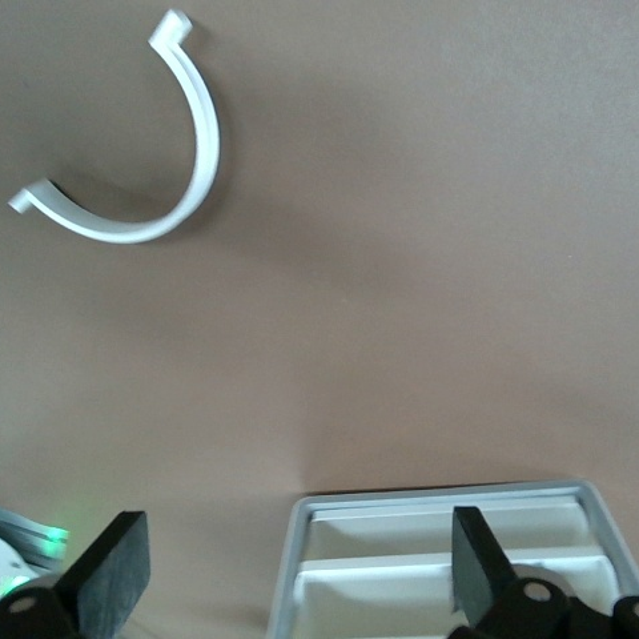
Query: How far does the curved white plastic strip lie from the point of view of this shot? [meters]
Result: About 0.329 metres
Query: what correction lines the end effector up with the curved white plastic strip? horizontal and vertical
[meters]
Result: 0.094 metres to the left; 0.237 metres up
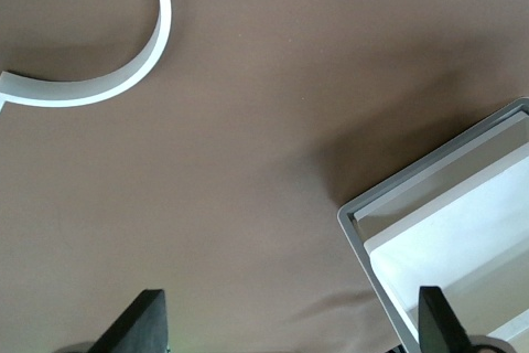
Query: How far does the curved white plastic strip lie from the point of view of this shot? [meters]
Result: About 0.308 metres
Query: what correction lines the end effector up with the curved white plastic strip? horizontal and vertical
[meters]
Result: 0.214 metres to the left; 0.083 metres up
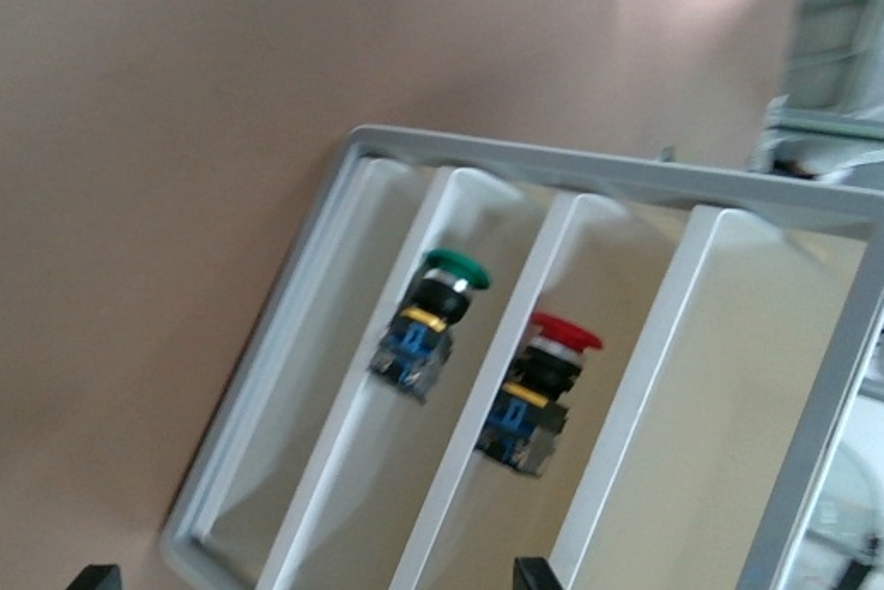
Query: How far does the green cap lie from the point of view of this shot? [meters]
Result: About 0.347 metres
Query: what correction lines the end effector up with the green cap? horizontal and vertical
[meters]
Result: 0.058 metres to the right; 0.079 metres up
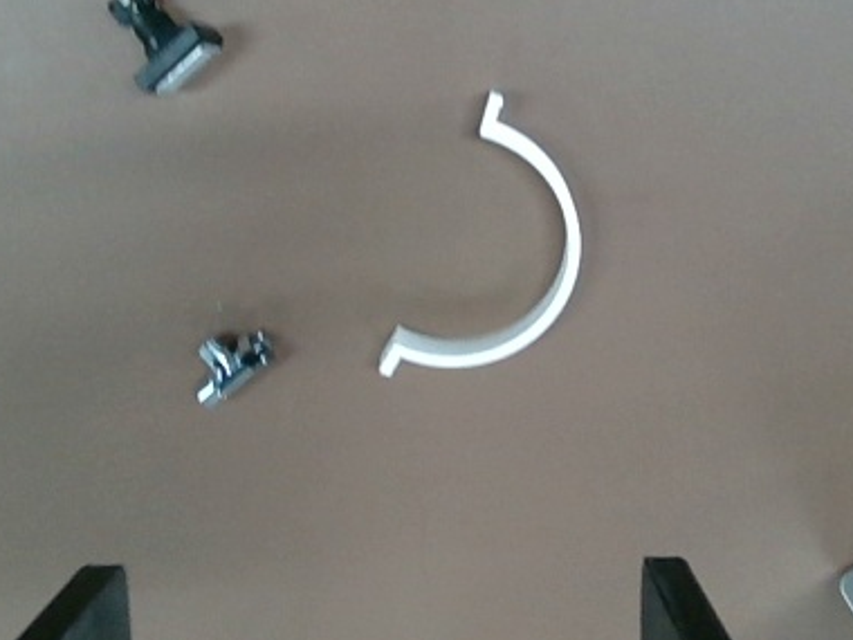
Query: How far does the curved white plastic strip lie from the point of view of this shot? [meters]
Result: About 0.566 metres
